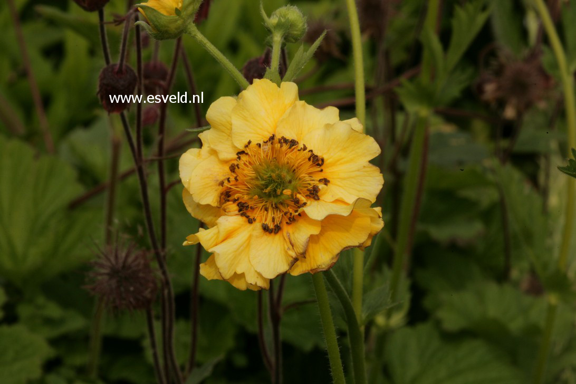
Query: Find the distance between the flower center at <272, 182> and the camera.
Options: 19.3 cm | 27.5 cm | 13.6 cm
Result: 19.3 cm
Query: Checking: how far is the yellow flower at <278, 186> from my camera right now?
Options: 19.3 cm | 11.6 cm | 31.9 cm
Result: 19.3 cm
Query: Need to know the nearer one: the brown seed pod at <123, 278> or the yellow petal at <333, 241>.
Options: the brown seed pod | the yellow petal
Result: the yellow petal
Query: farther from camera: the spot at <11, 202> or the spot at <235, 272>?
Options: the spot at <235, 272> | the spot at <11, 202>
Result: the spot at <11, 202>
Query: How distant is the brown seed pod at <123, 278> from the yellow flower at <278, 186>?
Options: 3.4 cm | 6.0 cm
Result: 6.0 cm
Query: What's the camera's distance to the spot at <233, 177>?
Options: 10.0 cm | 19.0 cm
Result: 19.0 cm
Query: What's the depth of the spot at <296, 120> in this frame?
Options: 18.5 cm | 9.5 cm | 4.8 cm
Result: 18.5 cm
